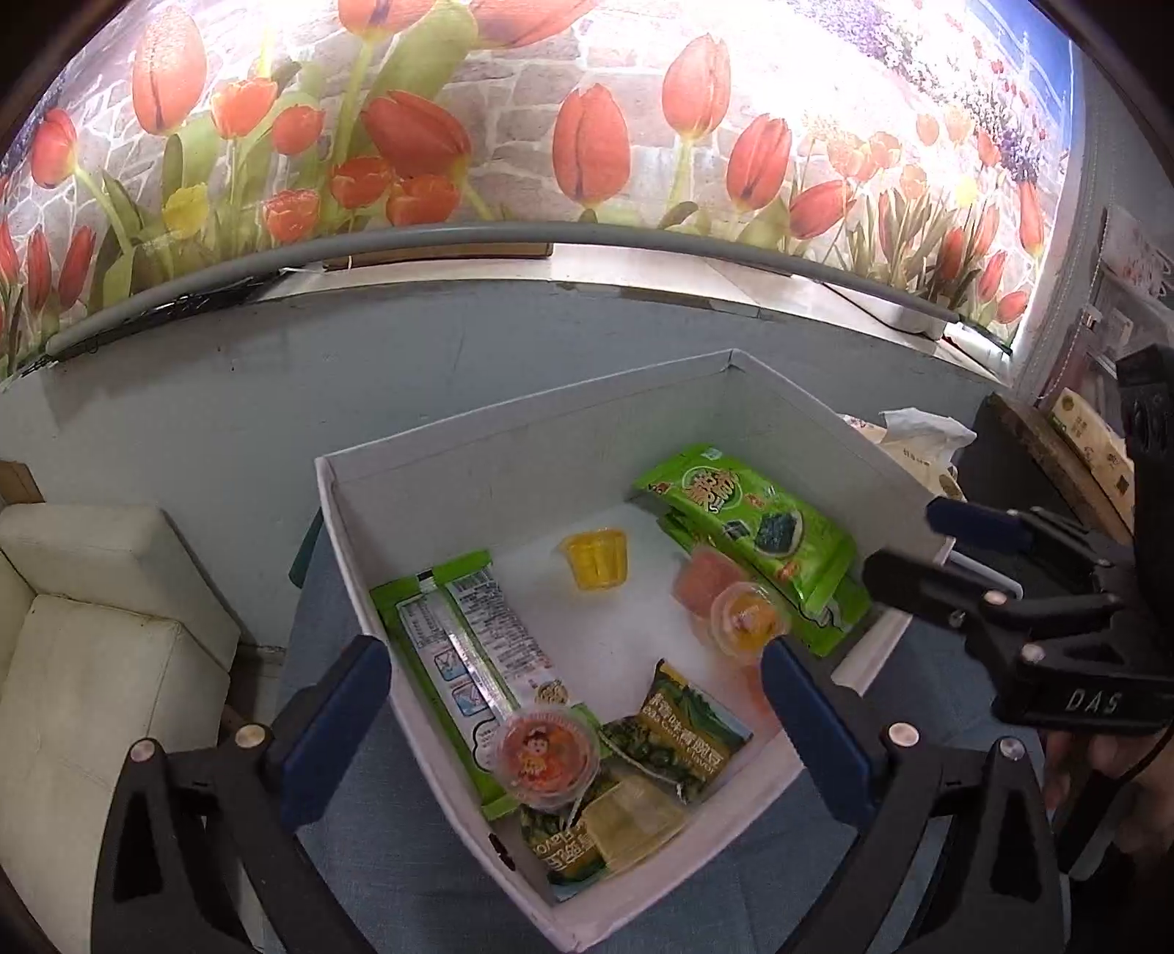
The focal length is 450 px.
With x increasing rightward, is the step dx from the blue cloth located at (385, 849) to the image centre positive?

yes

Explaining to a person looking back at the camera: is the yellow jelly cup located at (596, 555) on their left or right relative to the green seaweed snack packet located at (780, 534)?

right

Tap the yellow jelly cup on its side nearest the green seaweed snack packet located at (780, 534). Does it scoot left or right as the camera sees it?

left

